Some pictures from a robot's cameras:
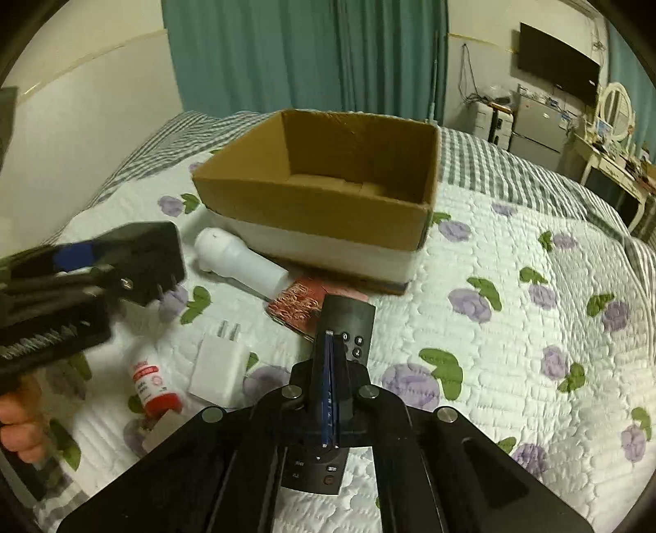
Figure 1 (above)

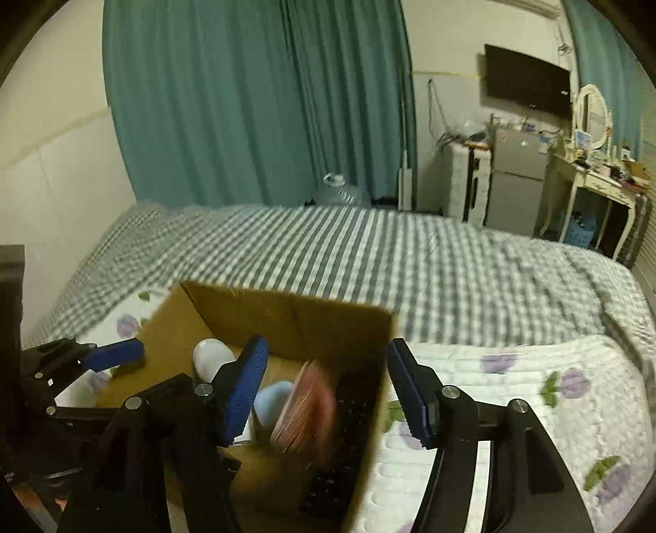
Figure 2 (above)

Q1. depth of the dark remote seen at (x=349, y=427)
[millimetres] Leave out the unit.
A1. 203

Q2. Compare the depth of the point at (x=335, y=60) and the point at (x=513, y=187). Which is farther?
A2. point at (x=335, y=60)

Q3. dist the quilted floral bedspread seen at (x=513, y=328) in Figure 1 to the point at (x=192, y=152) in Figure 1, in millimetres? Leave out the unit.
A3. 576

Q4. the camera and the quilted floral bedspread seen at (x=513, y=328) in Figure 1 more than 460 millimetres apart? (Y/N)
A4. N.

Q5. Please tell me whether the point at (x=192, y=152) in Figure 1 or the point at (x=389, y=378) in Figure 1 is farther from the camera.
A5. point at (x=192, y=152) in Figure 1

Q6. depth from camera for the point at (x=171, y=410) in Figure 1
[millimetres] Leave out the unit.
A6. 159

